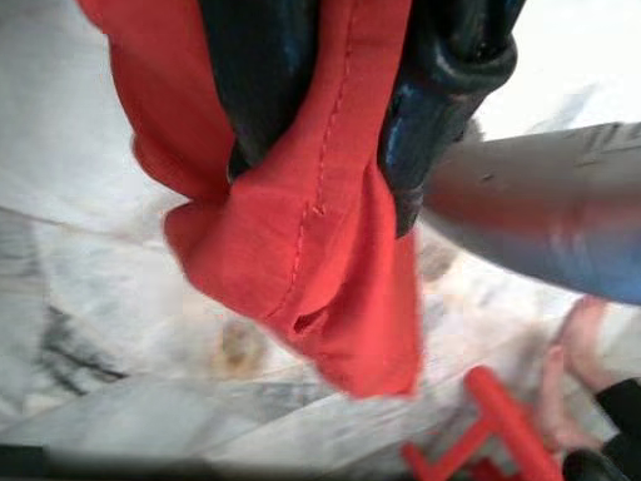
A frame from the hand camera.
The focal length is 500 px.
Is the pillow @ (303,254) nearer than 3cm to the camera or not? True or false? False
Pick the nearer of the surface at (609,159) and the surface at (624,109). surface at (609,159)
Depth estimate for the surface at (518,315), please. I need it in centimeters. 115.8
